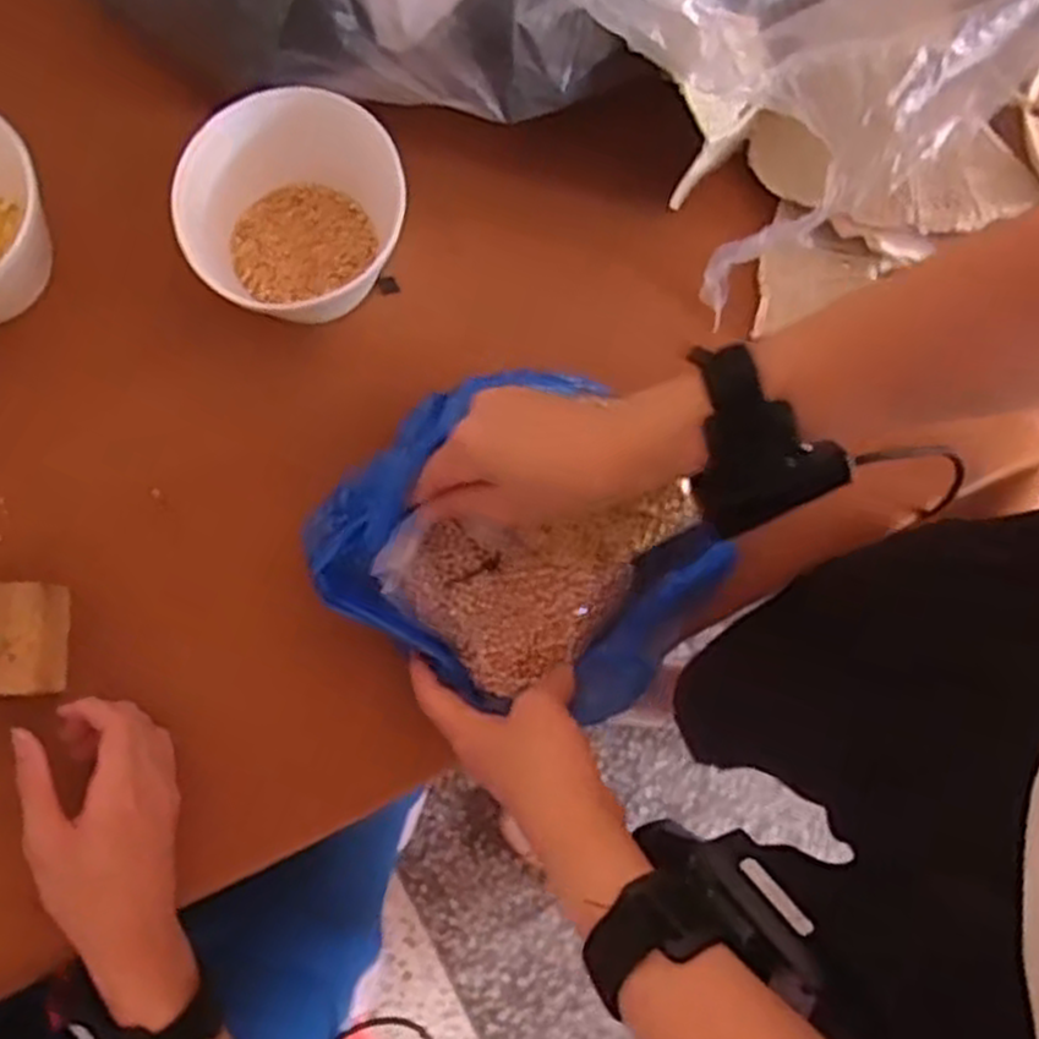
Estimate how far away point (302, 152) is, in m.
0.51
